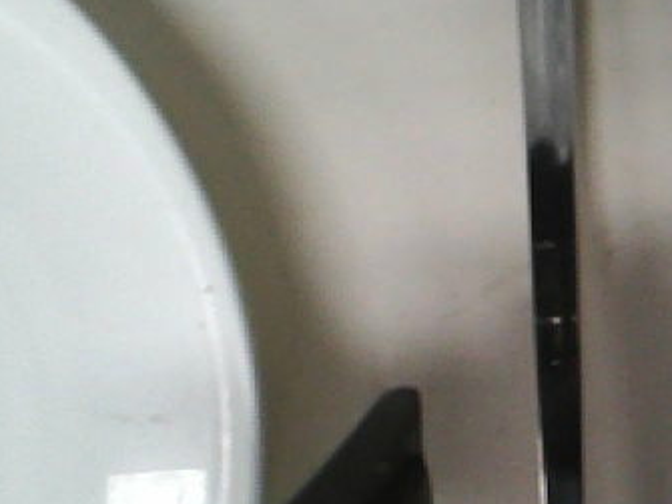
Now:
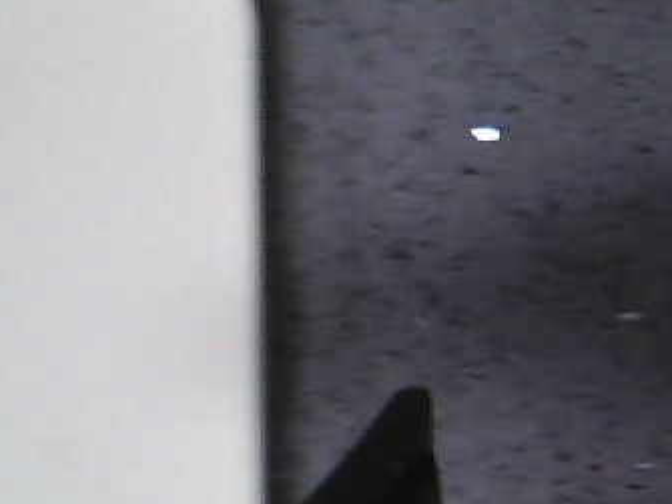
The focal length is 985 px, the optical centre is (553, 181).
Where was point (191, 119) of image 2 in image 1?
out of view
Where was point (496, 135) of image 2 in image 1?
out of view
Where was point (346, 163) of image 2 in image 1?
out of view
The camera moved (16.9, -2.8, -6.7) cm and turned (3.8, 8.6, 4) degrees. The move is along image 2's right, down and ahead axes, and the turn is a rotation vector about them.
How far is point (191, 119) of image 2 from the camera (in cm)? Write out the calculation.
Match in image 1: out of view, so can't triangulate
Estimated depth ~ 22.5 cm
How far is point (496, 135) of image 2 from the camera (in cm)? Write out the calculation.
Match in image 1: out of view, so can't triangulate
Estimated depth ~ 22.9 cm
